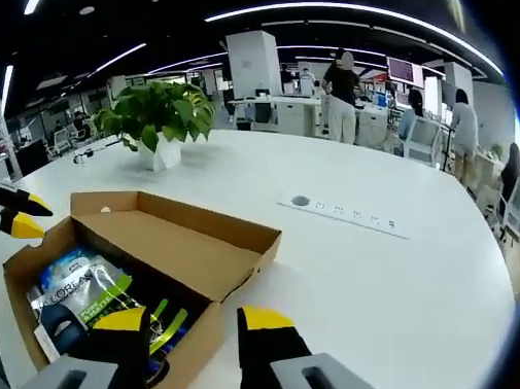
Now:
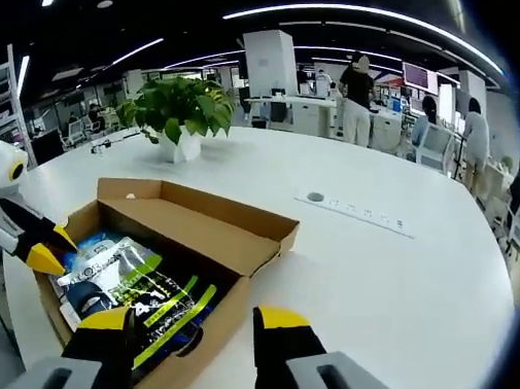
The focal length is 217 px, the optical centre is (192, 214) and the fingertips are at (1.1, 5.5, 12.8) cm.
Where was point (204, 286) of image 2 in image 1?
[174, 311]
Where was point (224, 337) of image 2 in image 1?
[200, 361]
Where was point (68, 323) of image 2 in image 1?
[42, 348]
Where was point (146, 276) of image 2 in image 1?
[117, 298]
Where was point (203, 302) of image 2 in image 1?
[172, 329]
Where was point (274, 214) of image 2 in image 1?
[255, 224]
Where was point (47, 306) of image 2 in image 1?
[23, 328]
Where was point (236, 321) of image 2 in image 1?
[211, 344]
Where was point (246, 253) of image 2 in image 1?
[221, 271]
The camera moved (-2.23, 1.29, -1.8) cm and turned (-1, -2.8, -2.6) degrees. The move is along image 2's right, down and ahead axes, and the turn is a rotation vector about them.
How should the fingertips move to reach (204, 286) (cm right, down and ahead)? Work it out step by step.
Match in image 1: (174, 311)
Lens distortion: too large to triangulate
Depth ≈ 20.2 cm
Right of the camera ≈ 1.1 cm
Down from the camera ≈ 7.0 cm
Offset = (right, down, depth) − fingertips = (1.1, 7.0, 20.2) − (1.1, 5.5, 12.8) = (0.0, 1.5, 7.4) cm
Is that point where the fingertips would close? no
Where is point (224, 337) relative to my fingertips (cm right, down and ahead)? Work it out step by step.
Match in image 1: (200, 361)
Lens distortion: too large to triangulate
Depth ≈ 18.9 cm
Right of the camera ≈ 3.2 cm
Down from the camera ≈ 12.2 cm
Offset = (right, down, depth) − fingertips = (3.2, 12.2, 18.9) − (1.1, 5.5, 12.8) = (2.1, 6.7, 6.1) cm
Is that point where the fingertips would close? no
